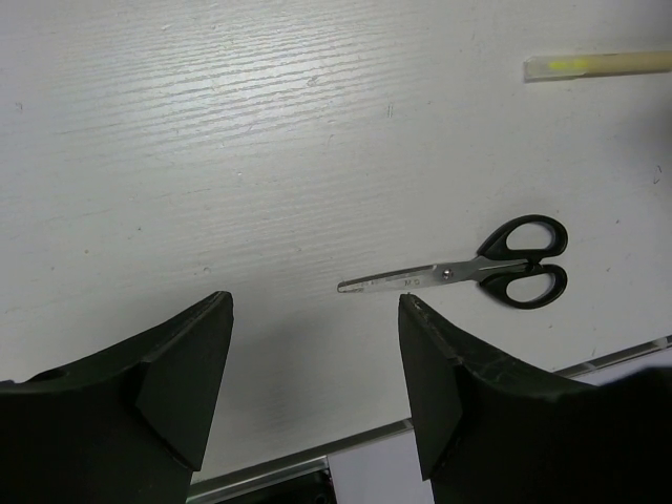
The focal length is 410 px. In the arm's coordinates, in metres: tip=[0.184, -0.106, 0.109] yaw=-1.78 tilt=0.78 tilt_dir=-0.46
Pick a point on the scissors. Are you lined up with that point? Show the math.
Scissors: at (498, 265)
Going straight down, the gripper lands at: (279, 260)
Error right in the image ≈ 0.143 m
Error up in the image ≈ -0.006 m
Image right, in the arm's axes = (cos(yaw), sin(yaw)) = (cos(-1.78), sin(-1.78)) = (-0.208, -0.978)
Image up, in the arm's axes = (-sin(yaw), cos(yaw)) = (0.978, -0.208)
Move = error right × image right + error up × image up = 0.143 × (-0.208, -0.978) + (-0.006) × (0.978, -0.208) = (-0.036, -0.139) m
New position = tip + move = (0.184, -0.106) + (-0.036, -0.139) = (0.148, -0.245) m
Distance to move = √((-0.036)² + (-0.139)²) = 0.144 m
Lined up (within 0.02 m)? 0.144 ≥ 0.02, so no
